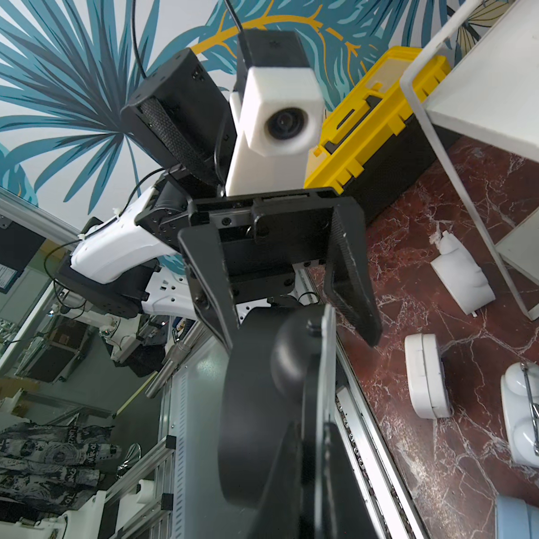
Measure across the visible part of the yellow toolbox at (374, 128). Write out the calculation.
Actual size ≈ 21.8 cm
Edges: (343, 100), (423, 171)
Apparent size = √((423 − 343)² + (171 − 100)²) = 107 px
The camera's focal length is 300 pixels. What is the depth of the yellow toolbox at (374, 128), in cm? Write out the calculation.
Depth = focal length × actual size ÷ apparent size = 300 × 21.8 ÷ 107 = 61.1 cm
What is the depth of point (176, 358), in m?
0.93
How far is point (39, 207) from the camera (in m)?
0.62
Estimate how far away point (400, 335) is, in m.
0.51
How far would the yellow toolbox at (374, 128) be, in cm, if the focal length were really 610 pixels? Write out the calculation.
Depth = focal length × actual size ÷ apparent size = 610 × 21.8 ÷ 107 = 124.3 cm
